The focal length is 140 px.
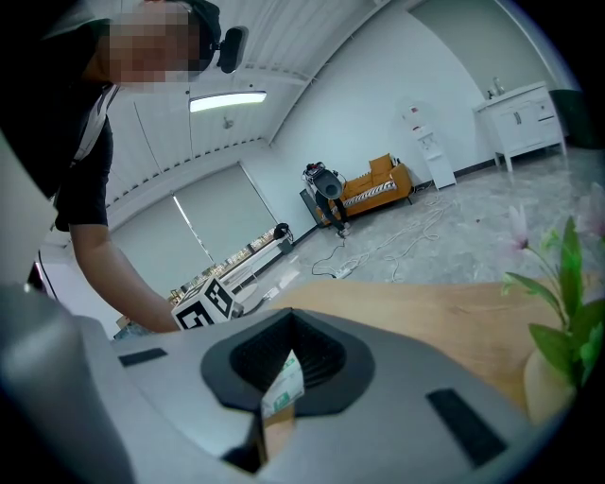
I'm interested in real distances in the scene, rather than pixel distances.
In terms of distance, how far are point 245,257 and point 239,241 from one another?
396mm

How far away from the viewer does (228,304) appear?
0.745 ft

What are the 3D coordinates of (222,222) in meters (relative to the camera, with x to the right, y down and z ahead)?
(-1.646, -0.414, 2.948)

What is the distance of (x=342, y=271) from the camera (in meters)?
1.31

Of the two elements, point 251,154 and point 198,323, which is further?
point 251,154

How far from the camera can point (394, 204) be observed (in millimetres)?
2047

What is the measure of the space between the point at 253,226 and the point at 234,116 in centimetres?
238.7

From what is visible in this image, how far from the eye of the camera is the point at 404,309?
218mm

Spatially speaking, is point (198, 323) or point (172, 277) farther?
point (172, 277)

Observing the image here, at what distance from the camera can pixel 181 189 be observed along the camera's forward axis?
99.55 inches

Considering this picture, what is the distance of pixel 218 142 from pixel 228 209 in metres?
1.54

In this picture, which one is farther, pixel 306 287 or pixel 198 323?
pixel 306 287

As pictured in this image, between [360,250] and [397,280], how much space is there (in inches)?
27.47

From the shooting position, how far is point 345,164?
261.3 cm

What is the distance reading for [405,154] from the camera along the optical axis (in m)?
1.77

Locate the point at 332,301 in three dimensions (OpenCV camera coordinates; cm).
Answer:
(9.7, 16.5, 37.1)

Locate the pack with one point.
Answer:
(285, 384)

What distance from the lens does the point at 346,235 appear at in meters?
2.17
